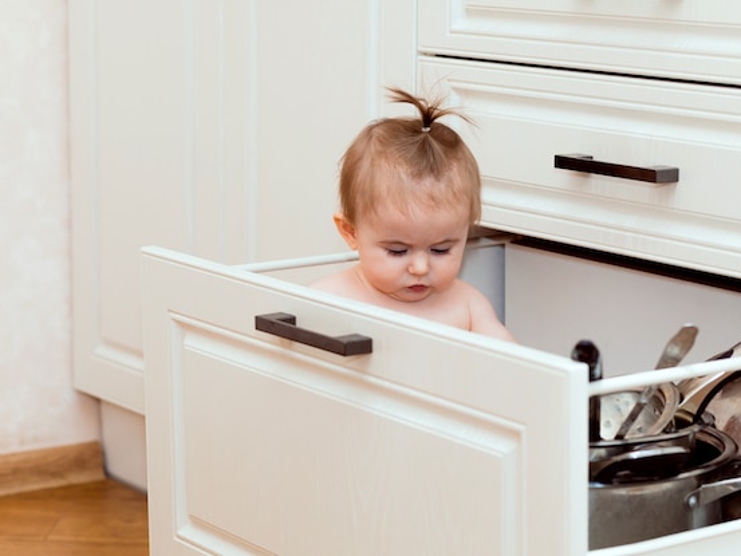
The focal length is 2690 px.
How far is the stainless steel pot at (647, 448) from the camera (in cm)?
207.5
